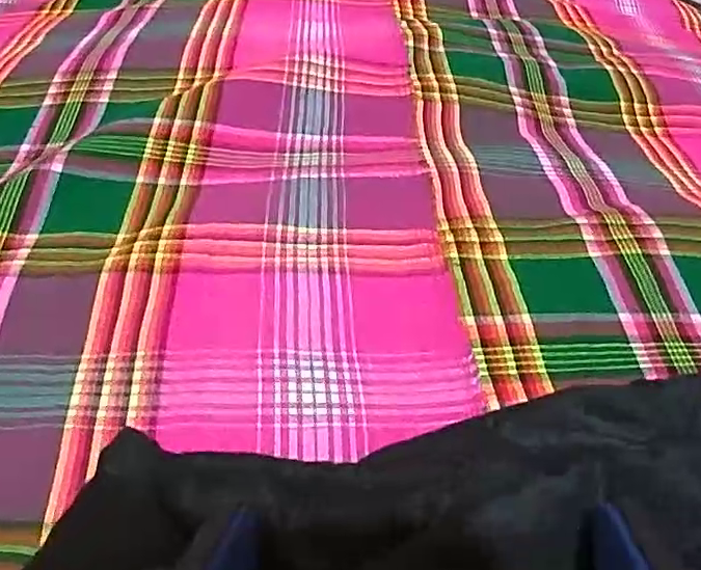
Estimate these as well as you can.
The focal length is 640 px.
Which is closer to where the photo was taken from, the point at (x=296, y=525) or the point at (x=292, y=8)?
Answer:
the point at (x=296, y=525)
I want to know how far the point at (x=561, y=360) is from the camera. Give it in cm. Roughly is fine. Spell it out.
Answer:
twenty-one centimetres
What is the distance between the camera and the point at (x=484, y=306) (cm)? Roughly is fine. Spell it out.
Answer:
twenty-three centimetres
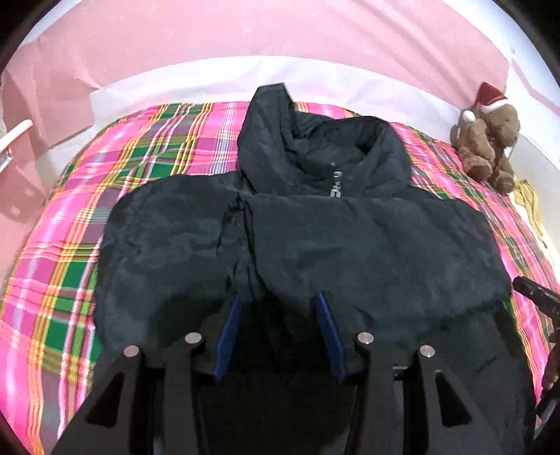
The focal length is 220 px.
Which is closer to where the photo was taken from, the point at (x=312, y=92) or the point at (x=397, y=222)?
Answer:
the point at (x=397, y=222)
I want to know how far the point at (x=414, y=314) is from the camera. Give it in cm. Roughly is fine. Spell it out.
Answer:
twelve centimetres
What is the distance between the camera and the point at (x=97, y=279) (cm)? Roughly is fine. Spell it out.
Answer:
thirteen centimetres
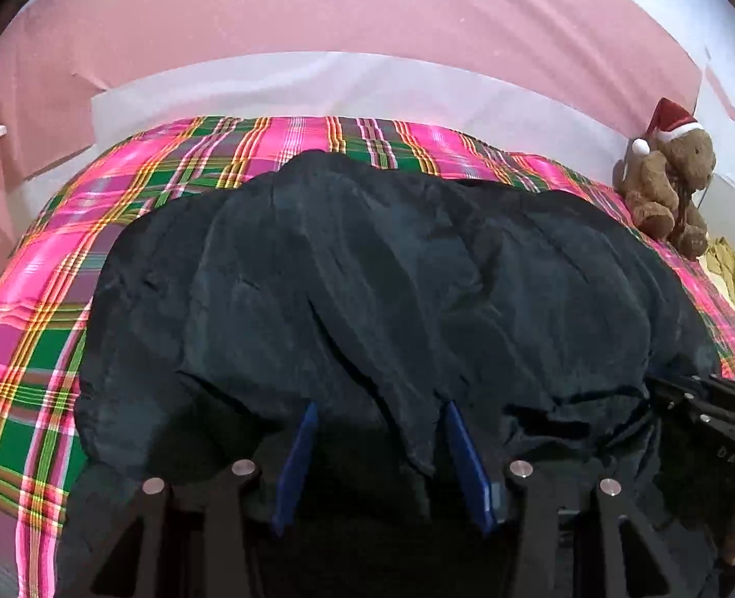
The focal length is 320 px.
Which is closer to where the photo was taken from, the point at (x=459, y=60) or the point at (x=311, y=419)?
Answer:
the point at (x=311, y=419)
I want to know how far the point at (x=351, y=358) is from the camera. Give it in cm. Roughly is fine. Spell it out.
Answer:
eleven centimetres
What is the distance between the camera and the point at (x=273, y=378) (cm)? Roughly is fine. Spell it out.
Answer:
eleven centimetres
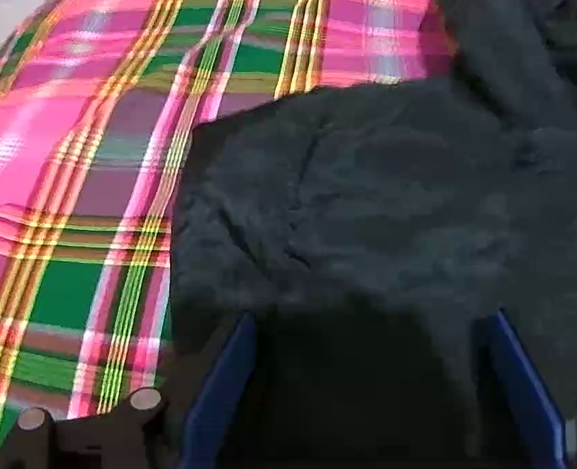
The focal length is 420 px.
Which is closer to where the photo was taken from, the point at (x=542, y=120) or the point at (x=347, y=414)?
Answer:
the point at (x=347, y=414)
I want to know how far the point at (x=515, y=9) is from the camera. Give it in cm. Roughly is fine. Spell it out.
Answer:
twenty-one centimetres
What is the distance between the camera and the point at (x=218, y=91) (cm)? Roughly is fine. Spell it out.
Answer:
twenty-seven centimetres
